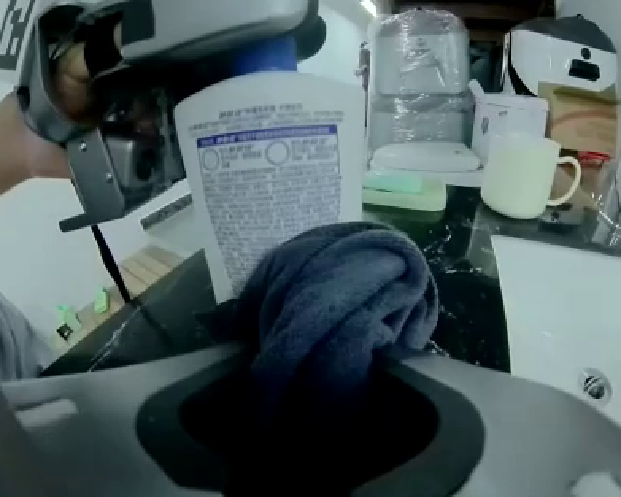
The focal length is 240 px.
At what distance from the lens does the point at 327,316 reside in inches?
3.26

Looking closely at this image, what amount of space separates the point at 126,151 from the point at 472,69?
6.917 ft

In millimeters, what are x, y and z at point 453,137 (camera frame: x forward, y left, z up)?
(1016, -721, 547)

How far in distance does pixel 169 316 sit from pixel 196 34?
0.639 ft

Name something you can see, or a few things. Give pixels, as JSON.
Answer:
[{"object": "soap dispenser", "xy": [273, 199]}, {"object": "bunched dark blue cloth", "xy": [339, 289]}]

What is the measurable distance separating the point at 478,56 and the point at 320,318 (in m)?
2.150

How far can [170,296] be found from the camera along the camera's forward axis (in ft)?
0.661

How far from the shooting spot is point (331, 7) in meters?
2.505

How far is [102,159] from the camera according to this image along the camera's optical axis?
0.095 metres

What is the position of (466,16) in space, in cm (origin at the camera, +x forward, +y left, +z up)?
(117.4, -124.0, 180.8)

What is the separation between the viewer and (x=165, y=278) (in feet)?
0.720

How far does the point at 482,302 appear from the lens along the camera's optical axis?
16.0 centimetres

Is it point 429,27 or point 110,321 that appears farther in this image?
point 429,27

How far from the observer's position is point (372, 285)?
8.9 centimetres

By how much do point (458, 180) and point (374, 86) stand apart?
0.750 m

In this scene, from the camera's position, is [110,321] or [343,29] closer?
[110,321]

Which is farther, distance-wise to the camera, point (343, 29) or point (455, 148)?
point (343, 29)

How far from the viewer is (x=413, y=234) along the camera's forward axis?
24.2 cm
